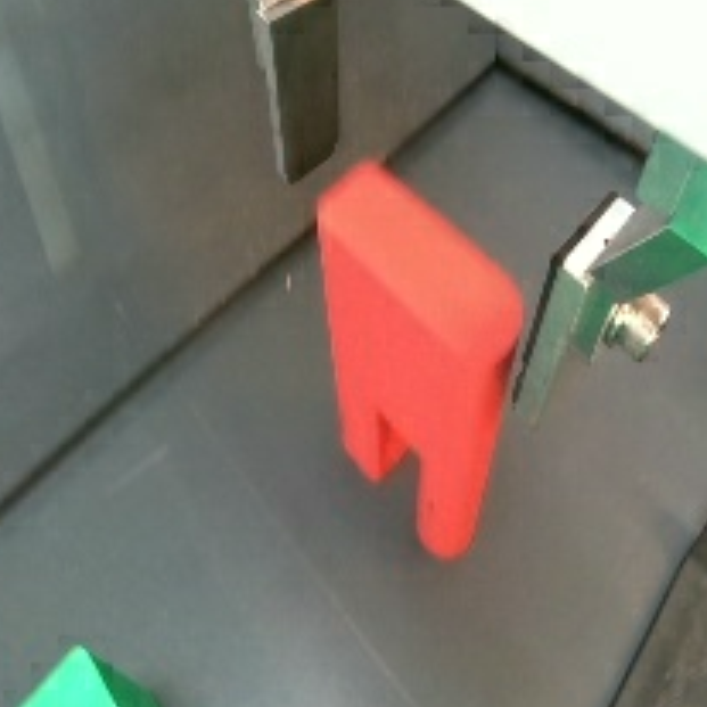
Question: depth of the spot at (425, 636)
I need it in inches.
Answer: roughly 7.7 inches

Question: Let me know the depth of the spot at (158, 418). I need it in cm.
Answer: roughly 24.6 centimeters

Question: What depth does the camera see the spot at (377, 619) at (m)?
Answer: roughly 0.200 meters

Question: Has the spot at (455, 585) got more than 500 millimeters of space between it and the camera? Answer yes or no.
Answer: no

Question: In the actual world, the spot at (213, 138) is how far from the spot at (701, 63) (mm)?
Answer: roughly 230 millimeters

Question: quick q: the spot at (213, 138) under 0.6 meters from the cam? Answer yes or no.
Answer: yes

